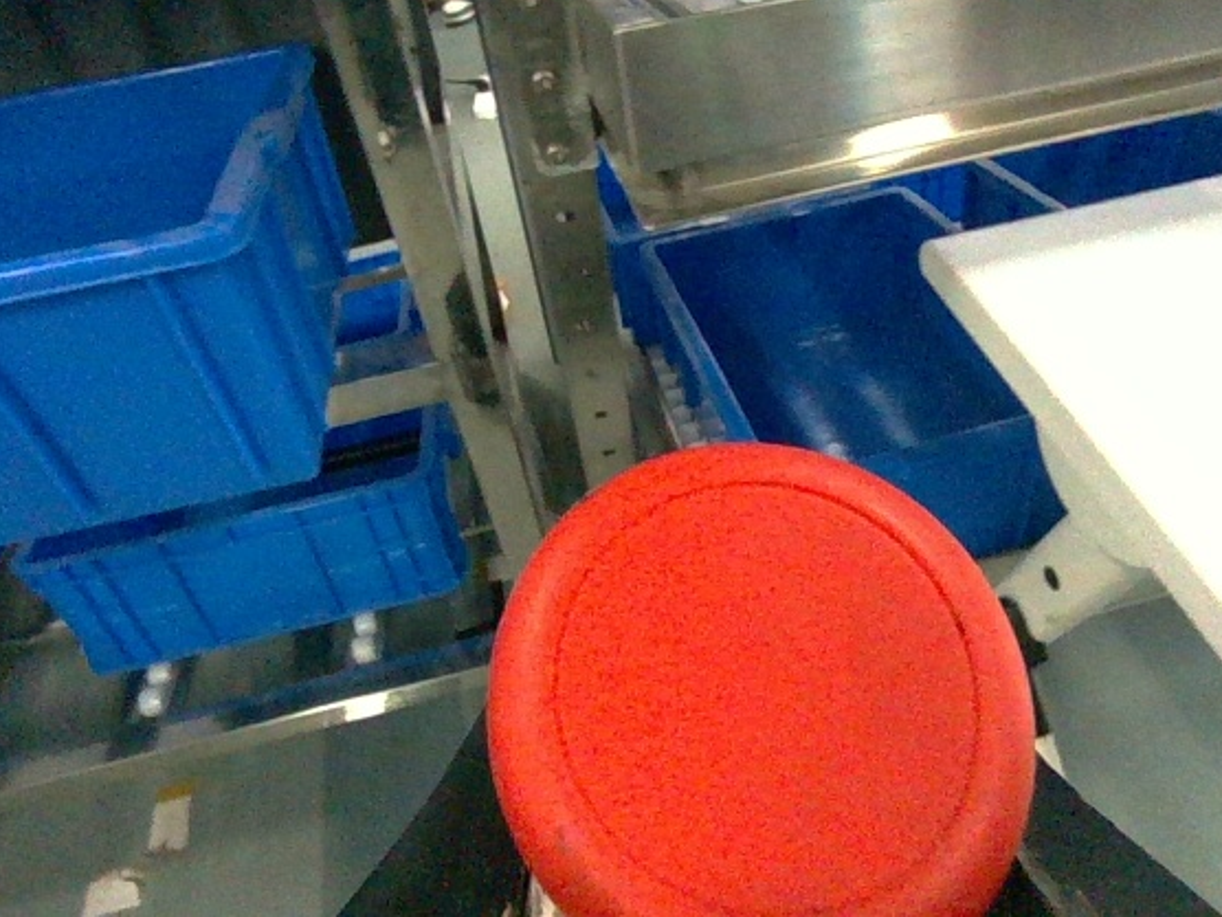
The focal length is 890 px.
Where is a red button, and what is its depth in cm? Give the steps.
Location: (763, 689)
Edges: (491, 679), (1027, 679)
Size in the image = 1027 - 491 = 536 px
True size ≈ 3.9 cm
Depth = focal length × true size / size in the image = 890 × 3.9 / 536 = 6.5 cm
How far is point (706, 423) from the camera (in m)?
0.898
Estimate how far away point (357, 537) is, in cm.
88.4
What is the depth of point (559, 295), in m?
0.648
